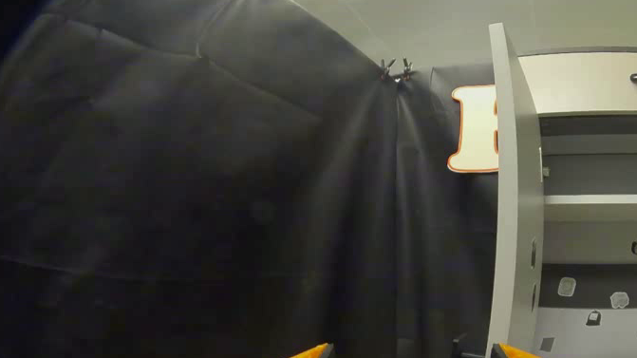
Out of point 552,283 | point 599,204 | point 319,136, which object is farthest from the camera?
point 319,136

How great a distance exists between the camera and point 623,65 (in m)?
0.272

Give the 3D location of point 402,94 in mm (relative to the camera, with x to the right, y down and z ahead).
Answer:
(270, -334, 979)

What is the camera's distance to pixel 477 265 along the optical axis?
679 millimetres

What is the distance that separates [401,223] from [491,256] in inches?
11.45

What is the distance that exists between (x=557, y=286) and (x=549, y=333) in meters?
0.129

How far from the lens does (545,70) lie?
0.377m

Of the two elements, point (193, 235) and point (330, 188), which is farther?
point (330, 188)

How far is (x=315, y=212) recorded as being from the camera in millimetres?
666

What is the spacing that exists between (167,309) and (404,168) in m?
0.759

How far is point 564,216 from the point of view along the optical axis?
1.393 feet

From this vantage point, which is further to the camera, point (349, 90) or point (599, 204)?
point (349, 90)

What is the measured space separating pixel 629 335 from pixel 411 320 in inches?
24.30

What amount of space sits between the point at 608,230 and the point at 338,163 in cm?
64.8

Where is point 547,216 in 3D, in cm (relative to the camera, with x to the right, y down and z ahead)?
(41.6, 6.9, 43.8)

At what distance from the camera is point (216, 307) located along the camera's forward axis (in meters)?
0.499

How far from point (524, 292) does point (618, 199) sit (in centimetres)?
26.8

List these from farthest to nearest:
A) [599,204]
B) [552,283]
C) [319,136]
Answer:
[319,136] → [552,283] → [599,204]

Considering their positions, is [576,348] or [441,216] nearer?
[576,348]

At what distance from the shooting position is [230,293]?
518 mm

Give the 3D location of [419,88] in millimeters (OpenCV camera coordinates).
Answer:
(316, -353, 943)

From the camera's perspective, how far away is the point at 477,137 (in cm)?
73.4

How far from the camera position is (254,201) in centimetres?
57.2
